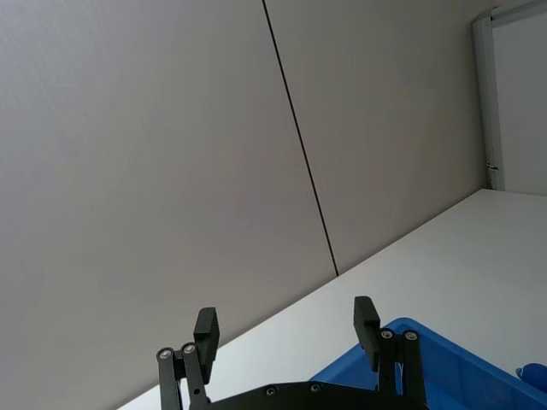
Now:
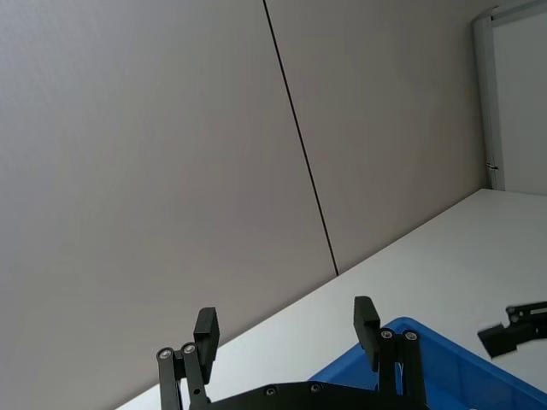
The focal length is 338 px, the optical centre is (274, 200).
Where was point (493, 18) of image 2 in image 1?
[493, 18]
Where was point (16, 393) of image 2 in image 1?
[17, 393]
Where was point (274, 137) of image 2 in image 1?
[274, 138]
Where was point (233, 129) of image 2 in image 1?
[233, 130]
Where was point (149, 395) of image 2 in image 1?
[149, 395]
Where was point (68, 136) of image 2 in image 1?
[69, 137]
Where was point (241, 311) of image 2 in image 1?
[241, 311]
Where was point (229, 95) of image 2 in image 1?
[229, 95]
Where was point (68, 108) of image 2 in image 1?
[69, 109]
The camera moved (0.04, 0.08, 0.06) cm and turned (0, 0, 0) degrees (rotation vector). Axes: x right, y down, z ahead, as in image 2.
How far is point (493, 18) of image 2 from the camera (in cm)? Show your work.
In image 1: (493, 18)
Lens distortion: small
With the camera's turn undone = (493, 18) rotated by (0, 0, 0) degrees = (493, 18)
Parallax in x = 493 - 493 = 0 px, too small to triangulate
Depth by eye ≈ 61.9 cm
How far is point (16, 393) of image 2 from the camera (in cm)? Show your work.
In image 1: (17, 393)
Lens distortion: small
With the camera's turn undone = (17, 393) rotated by (0, 0, 0) degrees = (17, 393)
Parallax in x = 17 - 16 = 1 px, too small to triangulate
Depth by eye ≈ 39.4 cm
